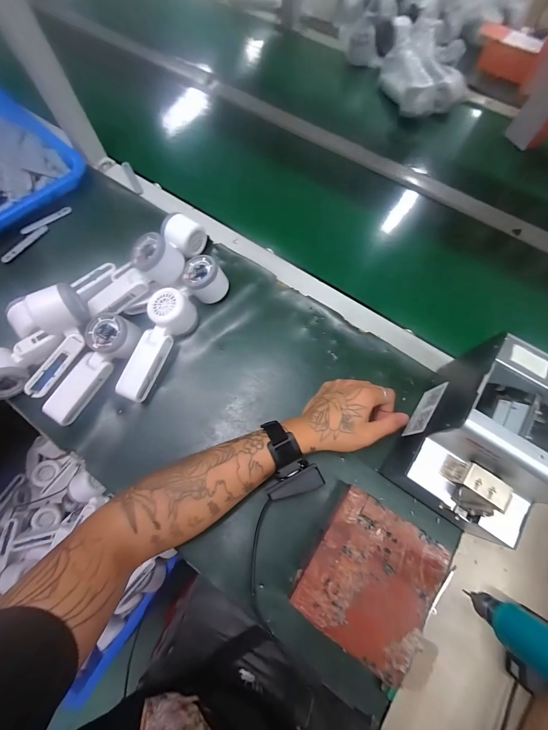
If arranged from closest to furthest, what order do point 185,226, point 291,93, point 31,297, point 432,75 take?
1. point 31,297
2. point 185,226
3. point 432,75
4. point 291,93

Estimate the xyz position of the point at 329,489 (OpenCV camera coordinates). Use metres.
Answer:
(0.073, 0.164, 0.380)

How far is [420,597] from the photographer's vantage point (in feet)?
1.01

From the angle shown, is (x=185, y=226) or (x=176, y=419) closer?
(x=176, y=419)

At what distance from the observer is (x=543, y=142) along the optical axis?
24.04 inches

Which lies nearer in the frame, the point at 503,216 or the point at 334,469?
the point at 334,469

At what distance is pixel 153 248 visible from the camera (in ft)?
1.31

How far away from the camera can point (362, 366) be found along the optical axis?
1.431 ft

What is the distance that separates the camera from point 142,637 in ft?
1.77

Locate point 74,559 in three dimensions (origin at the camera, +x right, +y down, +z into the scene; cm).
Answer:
(-17.4, 17.0, 25.2)

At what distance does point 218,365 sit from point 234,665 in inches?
16.60

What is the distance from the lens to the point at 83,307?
0.42 metres

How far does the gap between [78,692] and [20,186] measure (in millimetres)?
921

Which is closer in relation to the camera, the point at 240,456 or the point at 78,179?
the point at 240,456

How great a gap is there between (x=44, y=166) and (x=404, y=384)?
29.00 inches

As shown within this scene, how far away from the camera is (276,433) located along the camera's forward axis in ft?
1.16

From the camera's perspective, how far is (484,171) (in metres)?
0.66

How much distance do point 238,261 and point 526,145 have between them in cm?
66.8

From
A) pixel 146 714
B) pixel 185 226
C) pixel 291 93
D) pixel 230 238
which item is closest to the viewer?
pixel 146 714

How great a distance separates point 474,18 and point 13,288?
1210 mm

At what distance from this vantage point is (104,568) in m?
0.26

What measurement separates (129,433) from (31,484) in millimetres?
401

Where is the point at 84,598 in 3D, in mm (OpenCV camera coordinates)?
(-153, 189, 233)
